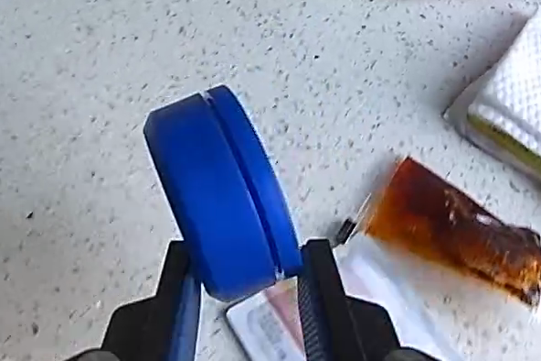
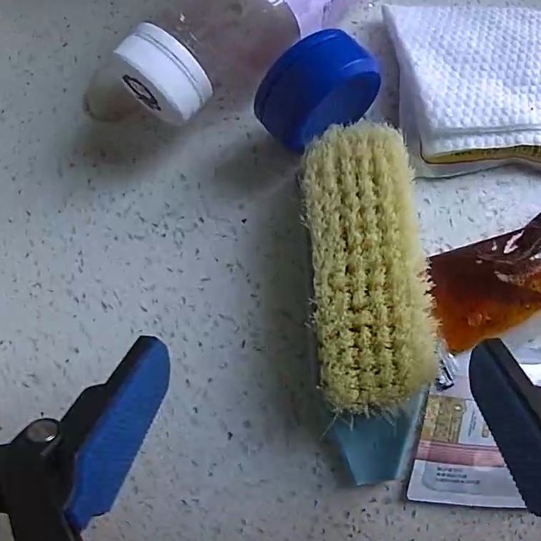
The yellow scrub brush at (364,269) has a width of 34 millimeters.
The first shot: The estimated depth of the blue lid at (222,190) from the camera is 105 millimeters.
